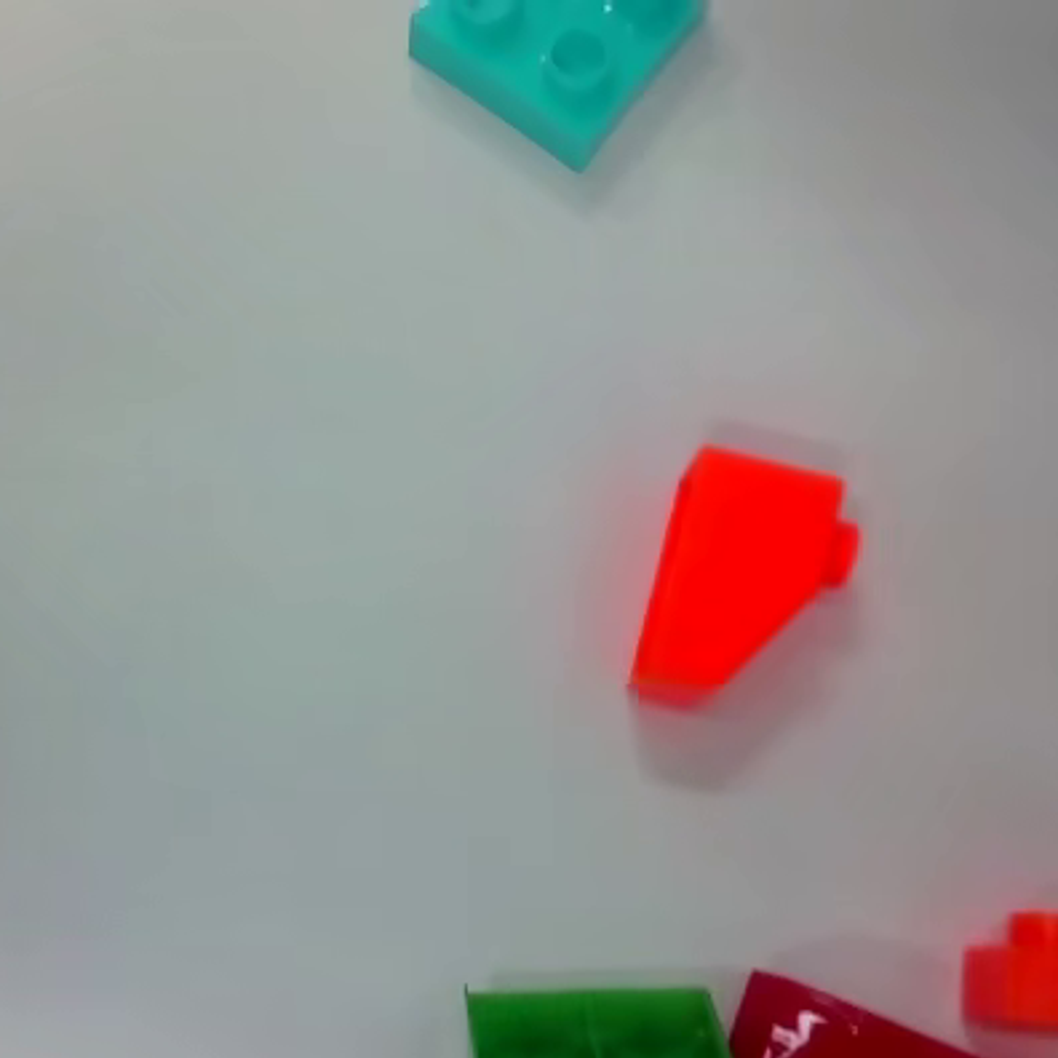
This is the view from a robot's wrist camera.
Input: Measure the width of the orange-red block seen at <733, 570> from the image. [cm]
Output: 2.0
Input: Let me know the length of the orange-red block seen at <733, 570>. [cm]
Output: 3.0
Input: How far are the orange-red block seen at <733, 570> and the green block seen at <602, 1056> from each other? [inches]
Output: 2.5
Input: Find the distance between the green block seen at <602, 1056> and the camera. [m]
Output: 0.198
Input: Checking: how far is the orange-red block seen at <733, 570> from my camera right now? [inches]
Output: 8.2
